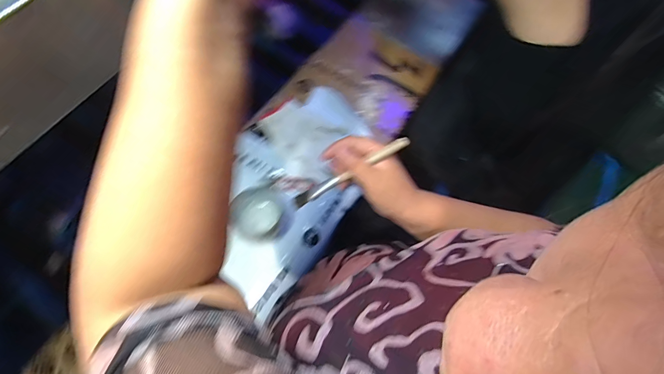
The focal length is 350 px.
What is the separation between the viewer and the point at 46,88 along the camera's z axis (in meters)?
0.274

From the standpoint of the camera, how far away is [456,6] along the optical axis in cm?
88.4

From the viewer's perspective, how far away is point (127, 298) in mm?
212

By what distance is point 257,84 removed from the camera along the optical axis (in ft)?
2.722

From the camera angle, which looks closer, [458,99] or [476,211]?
[476,211]

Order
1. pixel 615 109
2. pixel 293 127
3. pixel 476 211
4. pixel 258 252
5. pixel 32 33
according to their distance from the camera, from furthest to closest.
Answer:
pixel 615 109, pixel 293 127, pixel 258 252, pixel 476 211, pixel 32 33

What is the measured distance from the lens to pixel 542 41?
0.590m

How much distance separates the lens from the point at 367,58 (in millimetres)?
794

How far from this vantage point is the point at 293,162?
0.663m

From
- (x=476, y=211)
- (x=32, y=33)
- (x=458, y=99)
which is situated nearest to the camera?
(x=32, y=33)

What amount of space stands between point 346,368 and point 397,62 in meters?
0.723

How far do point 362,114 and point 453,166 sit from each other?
261mm

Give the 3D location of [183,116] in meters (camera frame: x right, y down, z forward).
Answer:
(-0.088, -0.042, 0.210)

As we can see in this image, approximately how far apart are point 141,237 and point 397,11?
2.767 ft

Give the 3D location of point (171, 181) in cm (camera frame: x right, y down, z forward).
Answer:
(-9.6, -0.3, 21.2)

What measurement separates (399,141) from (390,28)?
543mm

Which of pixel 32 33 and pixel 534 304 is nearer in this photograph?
pixel 534 304

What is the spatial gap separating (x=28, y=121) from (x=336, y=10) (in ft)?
2.604

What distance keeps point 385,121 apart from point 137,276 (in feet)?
1.973

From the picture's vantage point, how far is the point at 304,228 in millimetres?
624

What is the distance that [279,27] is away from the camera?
0.835 meters

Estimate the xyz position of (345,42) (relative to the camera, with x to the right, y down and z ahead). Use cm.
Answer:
(3.1, -32.1, 79.0)

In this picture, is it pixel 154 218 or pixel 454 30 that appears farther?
pixel 454 30
